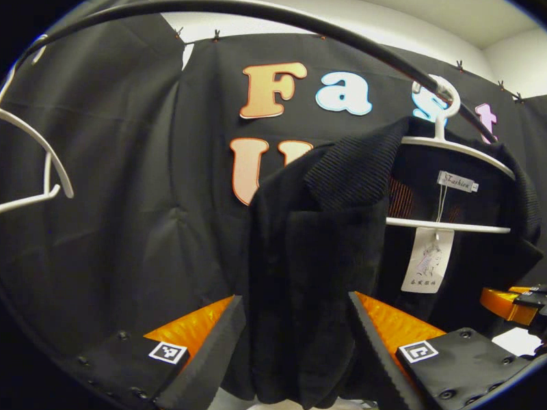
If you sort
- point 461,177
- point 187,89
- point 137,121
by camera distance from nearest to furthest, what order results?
1. point 461,177
2. point 137,121
3. point 187,89

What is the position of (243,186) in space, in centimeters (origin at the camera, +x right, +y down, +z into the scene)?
(-11.3, -7.9, 81.6)

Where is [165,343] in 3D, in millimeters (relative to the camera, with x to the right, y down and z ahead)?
(-53, 74, 74)

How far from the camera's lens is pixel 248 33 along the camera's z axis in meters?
0.817

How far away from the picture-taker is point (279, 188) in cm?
23.4

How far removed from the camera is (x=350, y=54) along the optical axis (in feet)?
2.464

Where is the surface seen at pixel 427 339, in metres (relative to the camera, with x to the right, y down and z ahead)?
(0.069, 0.074, 0.064)

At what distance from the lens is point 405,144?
18.6 centimetres

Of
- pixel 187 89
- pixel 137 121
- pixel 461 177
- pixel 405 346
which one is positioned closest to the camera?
pixel 405 346

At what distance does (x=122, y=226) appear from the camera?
1.991 feet

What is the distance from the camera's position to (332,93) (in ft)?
2.465

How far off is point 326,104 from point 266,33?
63.9cm

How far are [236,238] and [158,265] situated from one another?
1.154 feet

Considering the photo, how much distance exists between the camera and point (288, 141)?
30.78 inches

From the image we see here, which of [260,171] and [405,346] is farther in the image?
[260,171]

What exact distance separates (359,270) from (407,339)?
0.364 feet

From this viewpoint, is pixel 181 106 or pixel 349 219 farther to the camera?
pixel 181 106

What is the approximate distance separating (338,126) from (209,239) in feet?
2.484

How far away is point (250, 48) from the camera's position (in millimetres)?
816

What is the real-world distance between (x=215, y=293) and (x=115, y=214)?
0.635m

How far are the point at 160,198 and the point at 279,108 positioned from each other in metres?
0.628

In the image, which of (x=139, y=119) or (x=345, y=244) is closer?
(x=345, y=244)

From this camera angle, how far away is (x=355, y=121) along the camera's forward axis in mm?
743
